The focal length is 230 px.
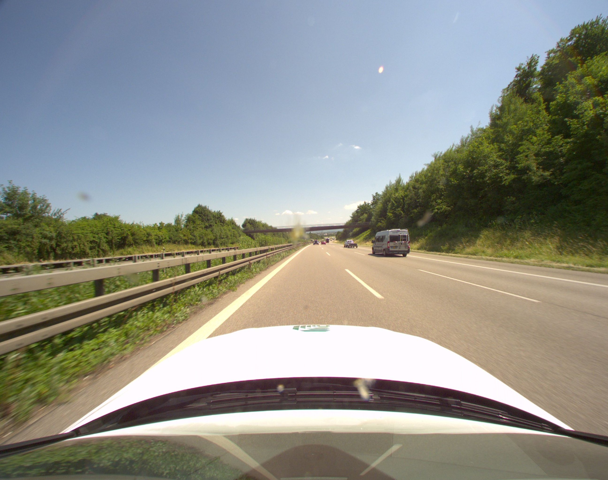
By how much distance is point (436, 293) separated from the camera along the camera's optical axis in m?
6.31

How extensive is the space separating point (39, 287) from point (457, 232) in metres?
33.8

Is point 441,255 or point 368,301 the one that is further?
point 441,255

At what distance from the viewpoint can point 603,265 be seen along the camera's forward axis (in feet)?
38.8

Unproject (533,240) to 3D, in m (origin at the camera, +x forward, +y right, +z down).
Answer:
(17.47, 17.34, 0.10)

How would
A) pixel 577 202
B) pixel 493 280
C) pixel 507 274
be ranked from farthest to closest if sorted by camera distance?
pixel 577 202 > pixel 507 274 > pixel 493 280

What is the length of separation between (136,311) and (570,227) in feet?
82.9

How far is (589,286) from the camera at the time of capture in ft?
23.0

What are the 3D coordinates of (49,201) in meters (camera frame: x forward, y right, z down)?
(22.94, -26.11, -3.67)

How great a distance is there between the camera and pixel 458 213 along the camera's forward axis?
3544 cm

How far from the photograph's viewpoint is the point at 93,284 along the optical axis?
4.09 meters

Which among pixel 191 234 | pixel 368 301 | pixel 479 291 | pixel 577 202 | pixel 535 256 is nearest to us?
pixel 368 301

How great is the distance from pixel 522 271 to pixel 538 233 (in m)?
11.8

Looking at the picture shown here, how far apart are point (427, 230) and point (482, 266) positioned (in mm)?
26181

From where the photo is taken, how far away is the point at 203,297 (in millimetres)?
5608

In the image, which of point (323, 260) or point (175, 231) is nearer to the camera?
point (323, 260)

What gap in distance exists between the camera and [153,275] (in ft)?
20.6

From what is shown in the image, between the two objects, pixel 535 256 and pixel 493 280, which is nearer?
pixel 493 280

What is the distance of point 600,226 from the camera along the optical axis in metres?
13.8

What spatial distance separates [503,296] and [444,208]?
110ft

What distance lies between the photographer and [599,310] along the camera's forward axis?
472cm

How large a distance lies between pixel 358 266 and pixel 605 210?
1803 cm

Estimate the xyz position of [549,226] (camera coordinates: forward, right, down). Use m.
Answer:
(18.19, 19.25, -1.00)
